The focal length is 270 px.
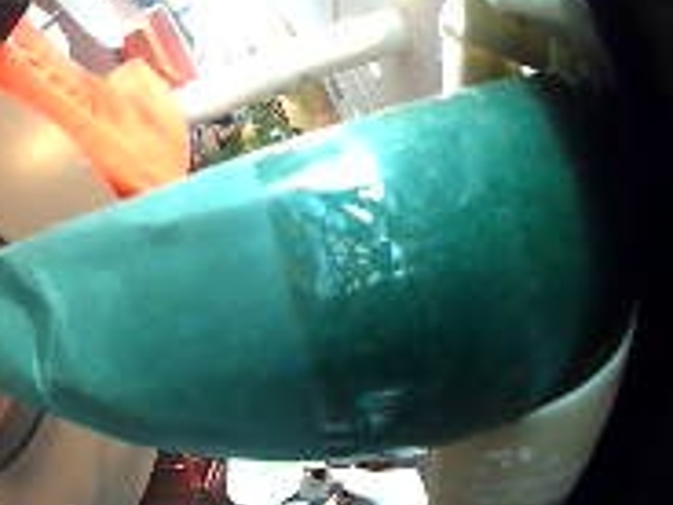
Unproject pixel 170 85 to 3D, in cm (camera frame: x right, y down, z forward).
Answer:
(-160.1, -192.0, 237.1)

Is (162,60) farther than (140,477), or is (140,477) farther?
(162,60)

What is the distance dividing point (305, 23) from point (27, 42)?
4.75 metres

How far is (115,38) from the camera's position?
1077 millimetres

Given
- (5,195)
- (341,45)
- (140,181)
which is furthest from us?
(341,45)

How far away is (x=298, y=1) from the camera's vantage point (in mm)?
3766

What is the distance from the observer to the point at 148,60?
201.0 centimetres

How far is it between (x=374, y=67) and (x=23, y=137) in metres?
4.66

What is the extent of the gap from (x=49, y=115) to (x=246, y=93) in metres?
2.77

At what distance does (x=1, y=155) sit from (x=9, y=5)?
1.603 feet

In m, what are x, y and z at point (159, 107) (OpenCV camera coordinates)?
(-1.263, -1.201, 1.707)

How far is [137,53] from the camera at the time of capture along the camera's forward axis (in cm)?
192.7

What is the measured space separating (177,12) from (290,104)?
2828 millimetres

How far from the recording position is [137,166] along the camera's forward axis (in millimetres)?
814

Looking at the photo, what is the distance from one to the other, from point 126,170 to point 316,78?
9.643 feet

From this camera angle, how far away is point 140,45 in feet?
6.25

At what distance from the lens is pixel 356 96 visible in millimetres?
4853

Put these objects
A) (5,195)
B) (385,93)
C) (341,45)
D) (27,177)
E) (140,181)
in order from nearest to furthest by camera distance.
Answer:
(5,195)
(27,177)
(140,181)
(341,45)
(385,93)

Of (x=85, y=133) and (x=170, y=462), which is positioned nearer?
(x=85, y=133)

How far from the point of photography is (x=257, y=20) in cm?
389.9

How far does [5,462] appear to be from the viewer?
0.11 meters

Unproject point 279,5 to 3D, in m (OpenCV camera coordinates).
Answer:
(-0.323, -4.088, 3.781)

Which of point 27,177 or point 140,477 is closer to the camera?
point 27,177
